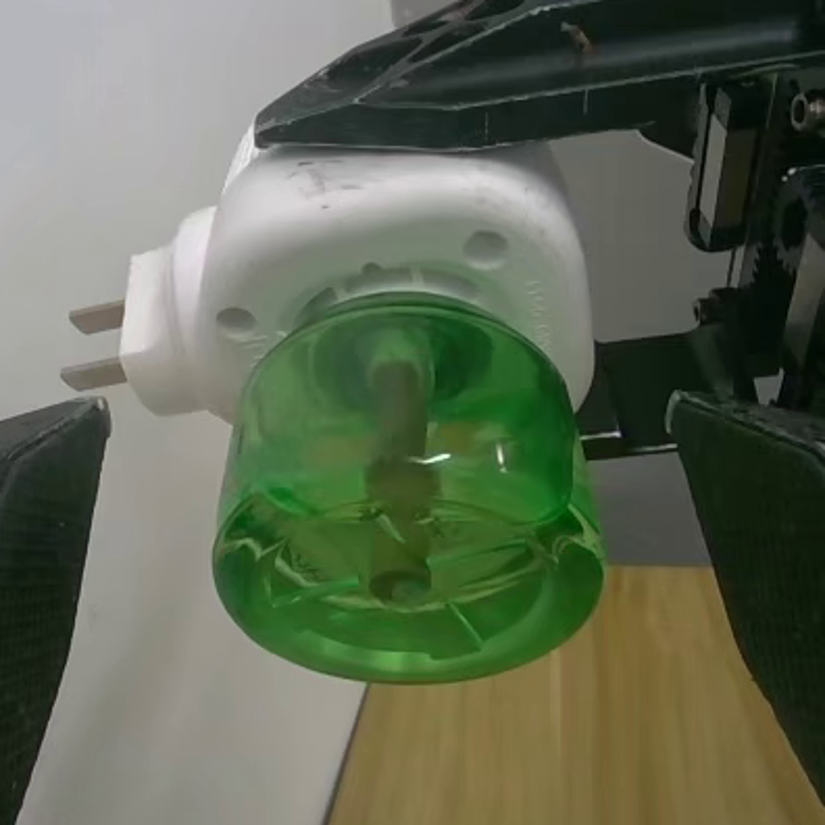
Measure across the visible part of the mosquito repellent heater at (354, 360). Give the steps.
Real span ~ 6.3 cm
Edges: (344, 152), (370, 681)
Span in pixels = sqrt((370 - 344)**2 + (681 - 152)**2) = 530 px
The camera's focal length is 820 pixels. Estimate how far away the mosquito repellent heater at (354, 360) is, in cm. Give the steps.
Depth = focal length * real span / span in pixels = 820 * 6.3 / 530 = 9.7 cm
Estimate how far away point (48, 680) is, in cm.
7.9
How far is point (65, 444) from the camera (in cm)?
8.9
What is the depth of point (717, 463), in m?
0.090
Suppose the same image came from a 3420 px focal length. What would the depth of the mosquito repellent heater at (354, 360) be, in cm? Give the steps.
Depth = focal length * real span / span in pixels = 3420 * 6.3 / 530 = 40.7 cm
